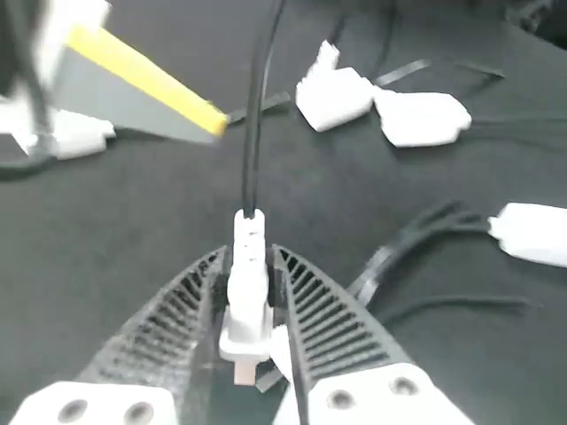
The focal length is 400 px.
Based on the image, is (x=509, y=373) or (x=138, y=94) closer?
(x=138, y=94)

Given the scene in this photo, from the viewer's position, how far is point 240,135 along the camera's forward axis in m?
0.288

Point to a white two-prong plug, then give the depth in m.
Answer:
(246, 293), 0.117 m

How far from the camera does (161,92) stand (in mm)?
126

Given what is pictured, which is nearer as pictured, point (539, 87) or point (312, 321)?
point (312, 321)

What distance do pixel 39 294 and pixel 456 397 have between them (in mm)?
226

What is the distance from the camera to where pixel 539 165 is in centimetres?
28.6

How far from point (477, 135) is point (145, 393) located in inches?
11.64

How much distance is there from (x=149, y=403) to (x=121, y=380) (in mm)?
10

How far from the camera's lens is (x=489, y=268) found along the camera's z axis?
241 millimetres

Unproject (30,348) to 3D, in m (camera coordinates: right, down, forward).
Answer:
(-0.127, 0.073, 0.206)

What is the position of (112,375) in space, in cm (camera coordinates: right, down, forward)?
(-3.2, 3.3, 7.9)

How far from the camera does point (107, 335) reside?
0.693ft

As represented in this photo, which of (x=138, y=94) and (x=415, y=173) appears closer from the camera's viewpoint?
(x=138, y=94)

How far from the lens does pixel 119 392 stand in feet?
0.242

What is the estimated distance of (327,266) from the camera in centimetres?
23.7

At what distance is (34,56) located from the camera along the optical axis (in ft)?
0.343

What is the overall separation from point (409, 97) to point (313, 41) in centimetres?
11.2
